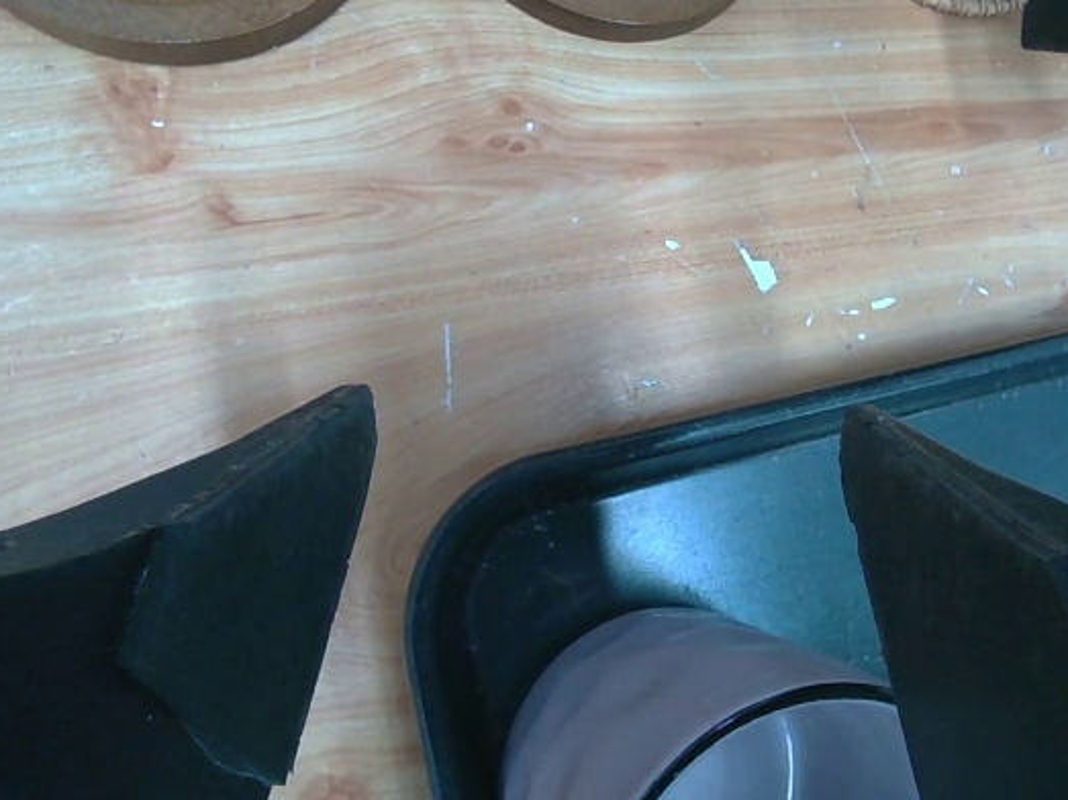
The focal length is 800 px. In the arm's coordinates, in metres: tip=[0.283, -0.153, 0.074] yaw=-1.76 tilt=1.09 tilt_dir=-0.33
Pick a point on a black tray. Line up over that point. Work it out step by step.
Black tray: pixel (556, 525)
Where the gripper would land: (541, 433)
Error right in the picture ≈ 0.005 m
Error up in the picture ≈ -0.023 m
Picture right, in the arm's axes = (cos(yaw), sin(yaw)) = (cos(-1.76), sin(-1.76)) = (-0.188, -0.982)
Picture up, in the arm's axes = (-sin(yaw), cos(yaw)) = (0.982, -0.188)
Move = error right * picture right + error up * picture up = 0.005 * (-0.188, -0.982) + (-0.023) * (0.982, -0.188) = (-0.024, -0.001) m
Goal = tip + move = (0.283, -0.153) + (-0.024, -0.001) = (0.259, -0.154) m
Distance to move = sqrt((-0.024)^2 + (-0.001)^2) = 0.024 m
Already lined up (within 0.02 m)? 0.024 >= 0.02, so no
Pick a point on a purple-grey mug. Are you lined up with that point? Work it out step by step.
Purple-grey mug: pixel (699, 719)
Where the gripper would land: (541, 433)
Error right in the picture ≈ 0.014 m
Error up in the picture ≈ -0.049 m
Picture right, in the arm's axes = (cos(yaw), sin(yaw)) = (cos(-1.76), sin(-1.76)) = (-0.188, -0.982)
Picture up, in the arm's axes = (-sin(yaw), cos(yaw)) = (0.982, -0.188)
Move = error right * picture right + error up * picture up = 0.014 * (-0.188, -0.982) + (-0.049) * (0.982, -0.188) = (-0.051, -0.005) m
Goal = tip + move = (0.283, -0.153) + (-0.051, -0.005) = (0.232, -0.158) m
Distance to move = sqrt((-0.051)^2 + (-0.005)^2) = 0.051 m
Lined up (within 0.02 m)? 0.051 >= 0.02, so no
